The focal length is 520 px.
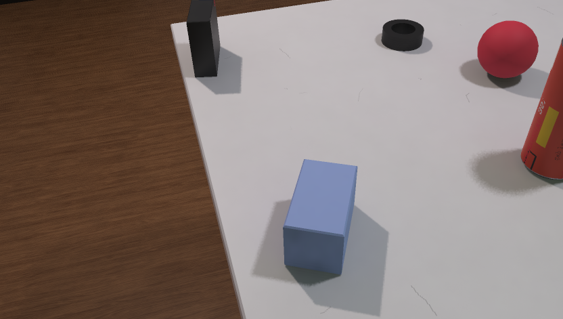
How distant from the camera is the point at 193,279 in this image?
1.26 metres

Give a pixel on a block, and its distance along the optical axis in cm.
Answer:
[320,217], 40.6 cm

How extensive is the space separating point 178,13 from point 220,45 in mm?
1761

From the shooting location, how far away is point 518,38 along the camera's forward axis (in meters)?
0.59

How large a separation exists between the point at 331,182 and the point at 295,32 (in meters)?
0.36

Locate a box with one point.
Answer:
[204, 36]

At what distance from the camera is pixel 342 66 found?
0.67m

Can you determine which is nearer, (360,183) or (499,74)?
(360,183)

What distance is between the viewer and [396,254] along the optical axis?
0.44m

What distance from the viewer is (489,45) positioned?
602 mm

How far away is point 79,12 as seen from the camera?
7.842 ft

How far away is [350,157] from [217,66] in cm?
23.3

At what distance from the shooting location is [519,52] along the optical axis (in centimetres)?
58.8

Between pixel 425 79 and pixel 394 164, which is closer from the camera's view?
pixel 394 164

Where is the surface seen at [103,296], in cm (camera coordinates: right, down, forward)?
(-42.0, 32.2, 122.7)

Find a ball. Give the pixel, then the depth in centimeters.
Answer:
(507, 49), 58.9 centimeters

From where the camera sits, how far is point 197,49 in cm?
62.9

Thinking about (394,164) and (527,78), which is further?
(527,78)

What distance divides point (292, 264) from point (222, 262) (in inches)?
35.21

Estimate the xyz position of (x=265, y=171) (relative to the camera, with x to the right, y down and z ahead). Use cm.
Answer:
(-1.6, 1.2, 51.9)
